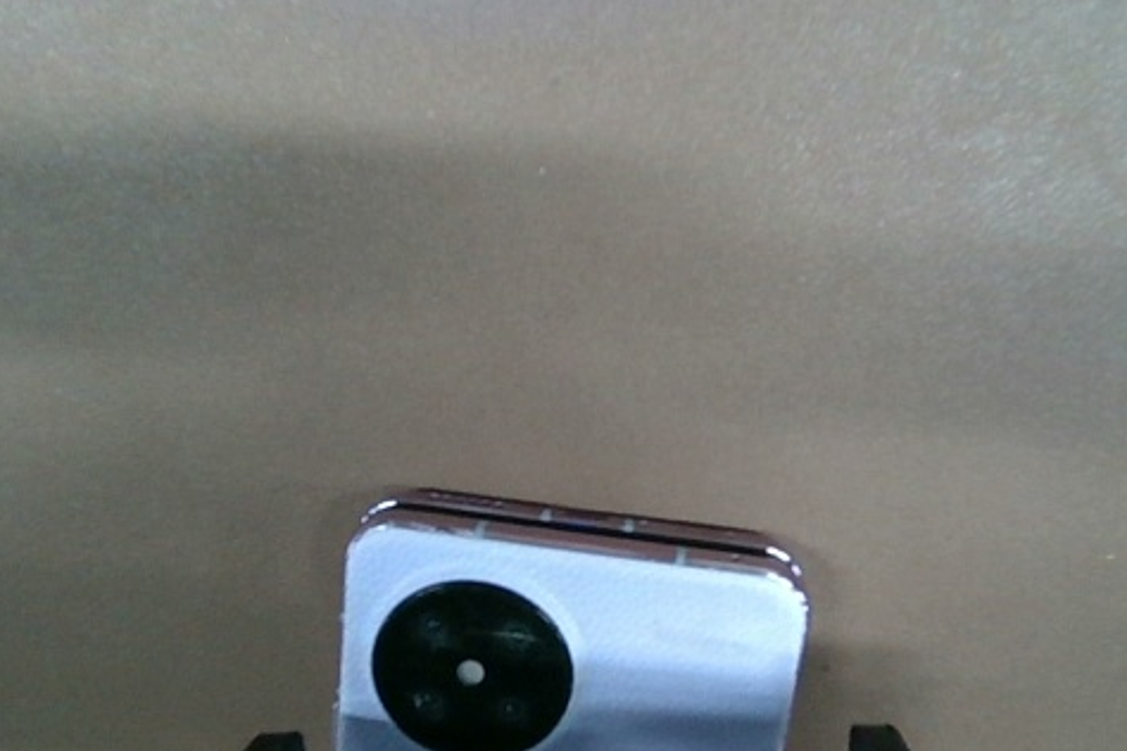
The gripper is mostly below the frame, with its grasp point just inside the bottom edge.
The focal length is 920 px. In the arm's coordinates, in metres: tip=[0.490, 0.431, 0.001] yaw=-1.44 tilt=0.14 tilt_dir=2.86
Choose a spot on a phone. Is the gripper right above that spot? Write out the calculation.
Phone: pixel (569, 680)
Spot straight below the gripper: (580, 744)
Error right in the image ≈ 0.000 m
Error up in the image ≈ 0.022 m
Image right, in the arm's axes = (cos(yaw), sin(yaw)) = (cos(-1.44), sin(-1.44)) = (0.130, -0.991)
Image up, in the arm's axes = (-sin(yaw), cos(yaw)) = (0.991, 0.130)
Move = error right * image right + error up * image up = 0.000 * (0.130, -0.991) + 0.022 * (0.991, 0.130) = (0.022, 0.003) m
Target = tip + move = (0.490, 0.431) + (0.022, 0.003) = (0.512, 0.434) m
Distance to move = sqrt(0.022^2 + 0.003^2) = 0.022 m
Lined up (within 0.02 m)? 0.022 >= 0.02, so no
